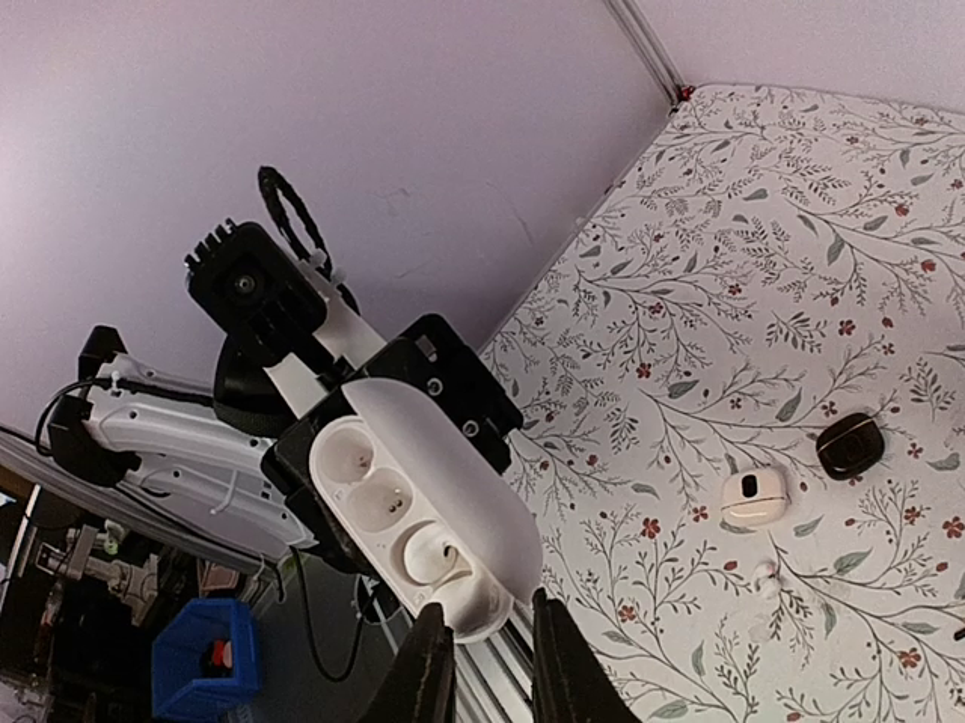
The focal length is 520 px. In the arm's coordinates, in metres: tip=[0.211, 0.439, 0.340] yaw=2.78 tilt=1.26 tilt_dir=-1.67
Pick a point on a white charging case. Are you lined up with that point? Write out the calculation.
White charging case: pixel (471, 546)
Where the gripper would land if it went straight down: (490, 621)
Offset right in the image ≈ 0.002 m
Offset up in the image ≈ 0.014 m
Image right, in the arm's axes = (cos(yaw), sin(yaw)) = (cos(2.78), sin(2.78)) = (-0.935, 0.354)
Image up, in the arm's axes = (-sin(yaw), cos(yaw)) = (-0.354, -0.935)
Move = offset right · image right + offset up · image up = 0.002 · (-0.935, 0.354) + 0.014 · (-0.354, -0.935) = (-0.007, -0.012) m
Target = tip + move = (0.211, 0.439) + (-0.007, -0.012) = (0.204, 0.427) m
Length of the move = √((-0.007)² + (-0.012)²) = 0.014 m
Lined up (within 0.02 m)? 0.014 < 0.02, so yes
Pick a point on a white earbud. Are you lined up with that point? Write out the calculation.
White earbud: pixel (430, 556)
Where the gripper would land if it went straight down: (490, 621)
Offset right in the image ≈ -0.016 m
Offset up in the image ≈ 0.017 m
Image right, in the arm's axes = (cos(yaw), sin(yaw)) = (cos(2.78), sin(2.78)) = (-0.935, 0.354)
Image up, in the arm's axes = (-sin(yaw), cos(yaw)) = (-0.354, -0.935)
Move = offset right · image right + offset up · image up = -0.016 · (-0.935, 0.354) + 0.017 · (-0.354, -0.935) = (0.009, -0.022) m
Target = tip + move = (0.211, 0.439) + (0.009, -0.022) = (0.220, 0.417) m
Length of the move = √(0.009² + (-0.022)²) = 0.024 m
Lined up (within 0.02 m)? 0.024 ≥ 0.02, so no
